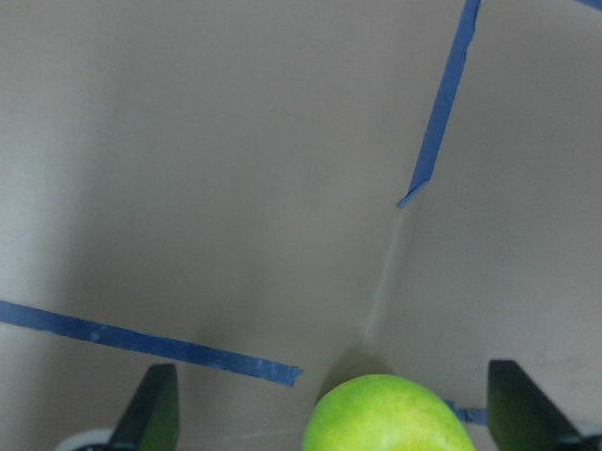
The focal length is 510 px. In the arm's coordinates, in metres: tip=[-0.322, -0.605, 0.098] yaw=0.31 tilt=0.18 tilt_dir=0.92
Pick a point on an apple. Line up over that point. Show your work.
Apple: pixel (372, 412)
Where the gripper would land: (286, 302)
Gap right in the image ≈ 0.029 m
Gap up in the image ≈ -0.037 m
Image right, in the arm's axes = (cos(yaw), sin(yaw)) = (cos(0.31), sin(0.31)) = (0.952, 0.305)
Image up, in the arm's axes = (-sin(yaw), cos(yaw)) = (-0.305, 0.952)
Move = gap right × image right + gap up × image up = 0.029 × (0.952, 0.305) + (-0.037) × (-0.305, 0.952) = (0.039, -0.026) m
New position = tip + move = (-0.322, -0.605) + (0.039, -0.026) = (-0.283, -0.631) m
Distance to move = √(0.039² + (-0.026)²) = 0.047 m
Lined up before the move (within 0.02 m)? 0.047 ≥ 0.02, so no
